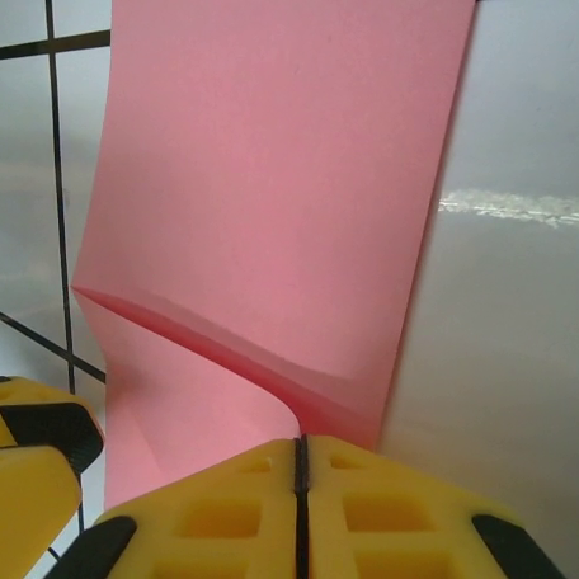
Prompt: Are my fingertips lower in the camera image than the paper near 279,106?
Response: yes

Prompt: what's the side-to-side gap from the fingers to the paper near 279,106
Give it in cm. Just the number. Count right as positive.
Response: -0.4

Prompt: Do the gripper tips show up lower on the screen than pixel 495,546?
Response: no

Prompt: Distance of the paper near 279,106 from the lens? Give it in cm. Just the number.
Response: 9.8

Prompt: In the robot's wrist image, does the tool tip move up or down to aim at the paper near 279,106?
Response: up

